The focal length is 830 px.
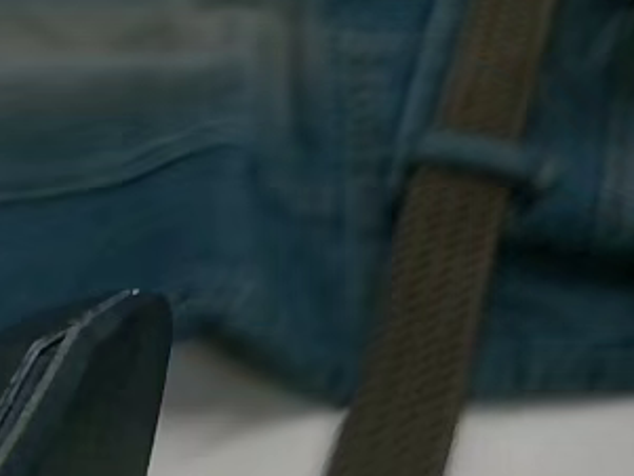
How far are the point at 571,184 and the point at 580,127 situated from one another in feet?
0.088

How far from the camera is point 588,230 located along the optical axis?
0.240 meters

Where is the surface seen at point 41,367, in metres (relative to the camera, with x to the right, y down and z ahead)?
(-0.023, 0.011, 0.072)

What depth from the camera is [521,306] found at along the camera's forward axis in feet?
0.775

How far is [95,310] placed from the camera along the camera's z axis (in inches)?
3.41

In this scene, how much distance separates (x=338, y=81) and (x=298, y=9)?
4.3 centimetres

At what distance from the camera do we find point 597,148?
0.855 feet

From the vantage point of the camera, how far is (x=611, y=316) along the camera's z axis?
0.770 feet

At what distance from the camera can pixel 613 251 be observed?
0.240 metres

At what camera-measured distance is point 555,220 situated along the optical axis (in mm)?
243

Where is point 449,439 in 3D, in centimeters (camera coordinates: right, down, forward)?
(3.4, 5.2, 21.1)

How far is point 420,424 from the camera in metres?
0.212

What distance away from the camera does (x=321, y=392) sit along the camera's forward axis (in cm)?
21.7

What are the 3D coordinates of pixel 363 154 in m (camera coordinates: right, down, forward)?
(0.015, -0.026, 0.266)

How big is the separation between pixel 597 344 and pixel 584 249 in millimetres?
30

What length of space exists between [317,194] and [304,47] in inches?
2.72
